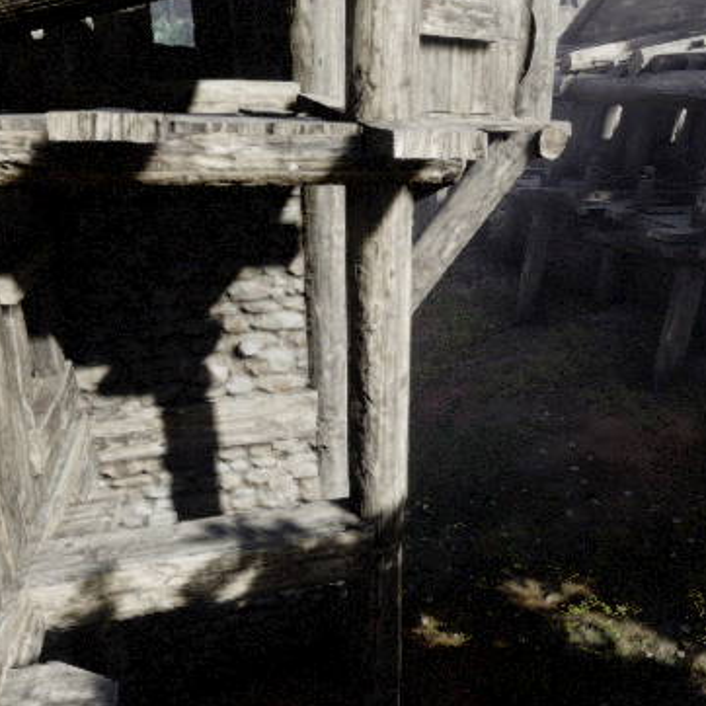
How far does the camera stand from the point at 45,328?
4.99m

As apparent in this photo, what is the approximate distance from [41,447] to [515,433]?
25.2 feet

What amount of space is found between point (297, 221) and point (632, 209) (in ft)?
26.1

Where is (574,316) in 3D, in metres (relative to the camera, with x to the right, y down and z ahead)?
(5.05, -0.82, 14.16)

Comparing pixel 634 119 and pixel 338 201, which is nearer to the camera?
pixel 338 201

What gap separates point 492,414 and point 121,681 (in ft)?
22.9

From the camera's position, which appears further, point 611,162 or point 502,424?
point 611,162

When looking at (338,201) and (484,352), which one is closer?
(338,201)

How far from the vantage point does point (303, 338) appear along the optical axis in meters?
6.29

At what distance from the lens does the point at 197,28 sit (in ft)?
36.1

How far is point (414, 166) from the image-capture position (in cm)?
361

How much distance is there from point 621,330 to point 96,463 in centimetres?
1083

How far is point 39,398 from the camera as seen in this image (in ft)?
15.7

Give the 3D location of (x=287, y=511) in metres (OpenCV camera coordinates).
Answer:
(-0.48, 1.17, 4.61)

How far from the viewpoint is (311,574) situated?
444 centimetres

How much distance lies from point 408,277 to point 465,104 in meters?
2.83

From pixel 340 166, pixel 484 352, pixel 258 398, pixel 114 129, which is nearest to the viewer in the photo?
pixel 114 129

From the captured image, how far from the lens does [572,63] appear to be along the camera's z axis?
494 inches

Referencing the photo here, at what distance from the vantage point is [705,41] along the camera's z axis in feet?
35.9

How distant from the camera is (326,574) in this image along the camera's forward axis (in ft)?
14.7

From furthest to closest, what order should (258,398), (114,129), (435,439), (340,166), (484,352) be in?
(484,352) > (435,439) > (258,398) > (340,166) > (114,129)

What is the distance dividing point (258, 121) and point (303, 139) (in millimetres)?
282

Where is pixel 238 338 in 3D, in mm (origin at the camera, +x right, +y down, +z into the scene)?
(-1113, -142, 6112)
